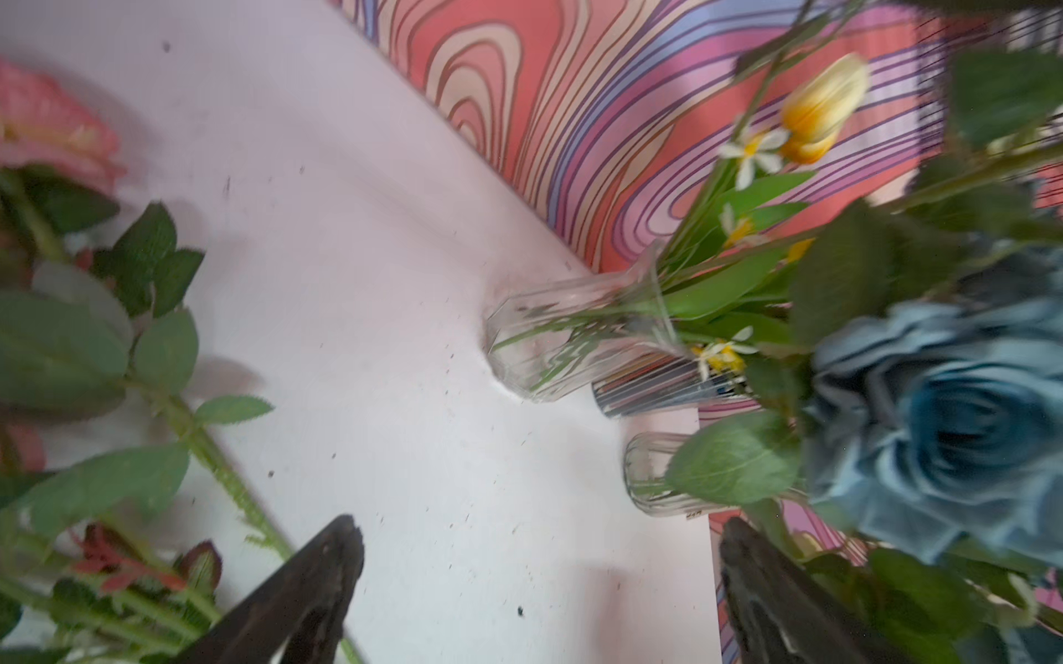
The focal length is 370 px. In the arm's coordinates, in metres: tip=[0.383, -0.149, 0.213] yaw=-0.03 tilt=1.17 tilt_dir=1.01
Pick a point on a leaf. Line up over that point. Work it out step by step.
Leaf: at (736, 464)
Spot straight below the gripper: (267, 525)
Error right in the image ≈ 0.089 m
Error up in the image ≈ 0.022 m
Image right, in the arm's axes = (cos(yaw), sin(yaw)) = (cos(-0.03), sin(-0.03)) = (1.000, -0.030)
Image up, in the arm's axes = (-sin(yaw), cos(yaw)) = (0.030, 1.000)
Move = error right * image right + error up * image up = 0.089 * (1.000, -0.030) + 0.022 * (0.030, 1.000) = (0.090, 0.019) m
Target = tip + move = (0.383, -0.149) + (0.090, 0.019) = (0.473, -0.130) m
Distance to move = sqrt(0.090^2 + 0.019^2) = 0.092 m
Already lined up (within 0.02 m)? 0.092 >= 0.02, so no
